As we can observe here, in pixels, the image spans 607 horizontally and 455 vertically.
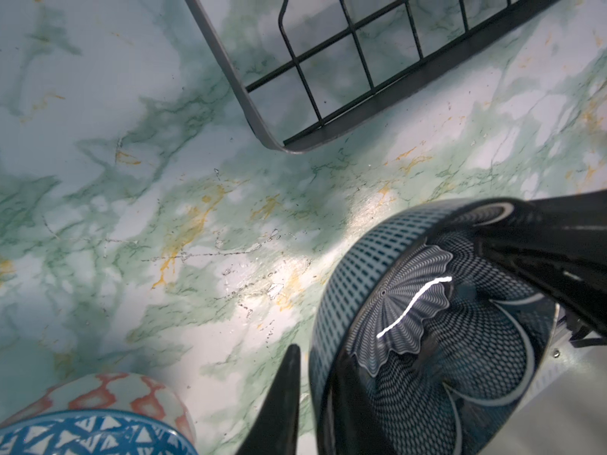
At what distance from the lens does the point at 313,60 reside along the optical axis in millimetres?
154

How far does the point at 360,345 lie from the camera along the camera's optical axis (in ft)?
0.43

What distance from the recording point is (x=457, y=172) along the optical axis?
0.21 m

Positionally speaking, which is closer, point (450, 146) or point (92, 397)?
point (92, 397)

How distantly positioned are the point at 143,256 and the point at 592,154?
413 mm

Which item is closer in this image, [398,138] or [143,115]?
[143,115]

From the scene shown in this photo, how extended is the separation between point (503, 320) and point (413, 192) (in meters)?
0.10

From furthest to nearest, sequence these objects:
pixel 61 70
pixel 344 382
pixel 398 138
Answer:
pixel 398 138
pixel 61 70
pixel 344 382

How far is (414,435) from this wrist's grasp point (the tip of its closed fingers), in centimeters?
7.1

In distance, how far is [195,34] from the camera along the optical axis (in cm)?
13.5

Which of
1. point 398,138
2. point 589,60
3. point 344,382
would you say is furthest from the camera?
point 589,60

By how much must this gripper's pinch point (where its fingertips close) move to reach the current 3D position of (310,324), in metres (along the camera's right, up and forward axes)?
(0.004, -0.027, 0.112)

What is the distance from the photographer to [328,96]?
16.3cm

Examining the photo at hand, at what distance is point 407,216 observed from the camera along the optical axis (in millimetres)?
89

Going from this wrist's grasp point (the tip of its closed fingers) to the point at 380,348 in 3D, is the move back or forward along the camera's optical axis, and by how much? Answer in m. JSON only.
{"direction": "forward", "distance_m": 0.041}

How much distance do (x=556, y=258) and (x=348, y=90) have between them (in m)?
0.14

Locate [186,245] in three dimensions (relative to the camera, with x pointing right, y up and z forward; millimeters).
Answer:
(-75, -10, 167)

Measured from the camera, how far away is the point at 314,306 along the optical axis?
0.21 meters

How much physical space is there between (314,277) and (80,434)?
143 millimetres

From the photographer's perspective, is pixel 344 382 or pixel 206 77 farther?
pixel 206 77

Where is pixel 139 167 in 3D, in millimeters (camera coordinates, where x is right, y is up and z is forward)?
(-94, 33, 148)

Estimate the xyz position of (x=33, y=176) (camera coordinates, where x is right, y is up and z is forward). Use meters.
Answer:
(-0.142, 0.025, 0.137)

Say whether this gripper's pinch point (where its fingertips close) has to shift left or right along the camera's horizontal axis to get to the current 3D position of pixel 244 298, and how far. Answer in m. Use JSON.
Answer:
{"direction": "left", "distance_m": 0.045}

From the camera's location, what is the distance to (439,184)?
207 millimetres

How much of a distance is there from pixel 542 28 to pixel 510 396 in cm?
25.4

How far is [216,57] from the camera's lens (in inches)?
5.48

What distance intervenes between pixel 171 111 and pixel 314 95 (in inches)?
3.38
